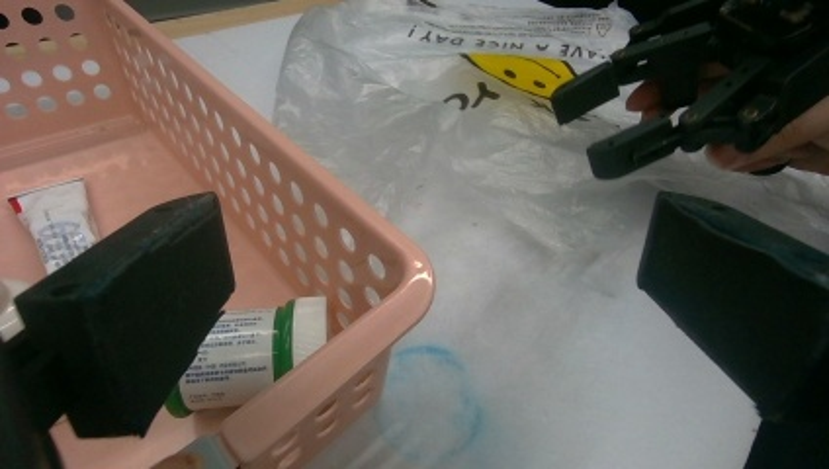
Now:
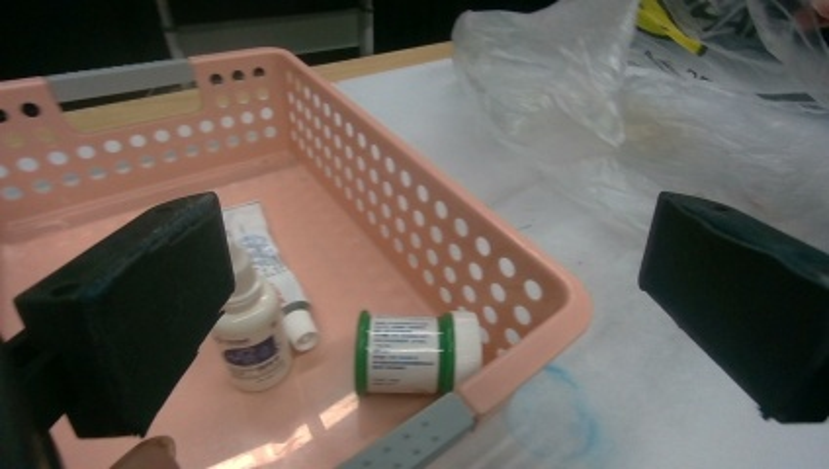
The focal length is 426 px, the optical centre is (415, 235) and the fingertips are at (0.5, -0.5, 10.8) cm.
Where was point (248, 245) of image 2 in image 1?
[51, 235]
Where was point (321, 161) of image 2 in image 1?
[165, 126]
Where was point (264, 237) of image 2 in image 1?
[78, 223]
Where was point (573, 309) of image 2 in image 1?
[414, 287]
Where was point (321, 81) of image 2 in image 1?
[149, 30]
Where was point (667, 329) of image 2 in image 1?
[567, 291]
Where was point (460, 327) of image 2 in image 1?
[300, 318]
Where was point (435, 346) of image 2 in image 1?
[268, 347]
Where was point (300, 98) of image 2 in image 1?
[129, 50]
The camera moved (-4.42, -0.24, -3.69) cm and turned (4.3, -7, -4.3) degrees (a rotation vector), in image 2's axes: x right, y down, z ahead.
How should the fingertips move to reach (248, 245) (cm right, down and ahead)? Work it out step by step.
In image 1: (51, 235)
Lens distortion: small
With the camera's turn undone = (51, 235) rotated by (-4.3, 7, 4.3) degrees = (132, 243)
Parallax in x = 132 - 248 = -116 px
Pixels from centre = 132 - 415 = -283 px
Depth = (focal length * move right - pixels from centre * move ahead) / parallax = (426 * (-4.42) - (-283) * (-3.69)) / (-116) = (-1882.92 - 1044.27) / (-116) = -2927.19 / (-116) = 25.2 cm
Right of the camera = (x - centre x) * depth / focal length = (248 - 415) * 25.2 / 426 = -9.9 cm
Down from the camera = (y - centre y) * depth / focal length = (245 - 235) * 25.2 / 426 = 0.6 cm
Offset = (right, down, depth) - fingertips = (-9.9, 0.6, 25.2) - (0.5, -0.5, 10.8) = (-10.4, 1.1, 14.4) cm
Is that point where the fingertips would close? no
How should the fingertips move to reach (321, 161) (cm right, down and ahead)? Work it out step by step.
In image 1: (165, 126)
Lens distortion: small
With the camera's turn undone = (165, 126) rotated by (-4.3, 7, 4.3) degrees = (241, 150)
Parallax in x = 241 - 321 = -80 px
Pixels from centre = 241 - 415 = -174 px
Depth = (focal length * move right - pixels from centre * move ahead) / parallax = (426 * (-4.42) - (-174) * (-3.69)) / (-80) = (-1882.92 - 642.06) / (-80) = -2524.98 / (-80) = 31.6 cm
Right of the camera = (x - centre x) * depth / focal length = (321 - 415) * 31.6 / 426 = -7.0 cm
Down from the camera = (y - centre y) * depth / focal length = (161 - 235) * 31.6 / 426 = -5.5 cm
Offset = (right, down, depth) - fingertips = (-7.0, -5.5, 31.6) - (0.5, -0.5, 10.8) = (-7.5, -5.0, 20.8) cm
Is that point where the fingertips would close? no
